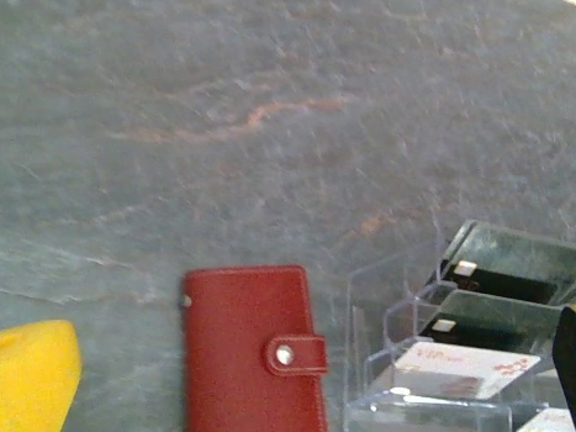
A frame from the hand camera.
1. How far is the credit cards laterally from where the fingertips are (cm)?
8.3 centimeters right
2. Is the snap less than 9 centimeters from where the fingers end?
No
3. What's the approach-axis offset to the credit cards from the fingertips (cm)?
Roughly 12.3 centimeters
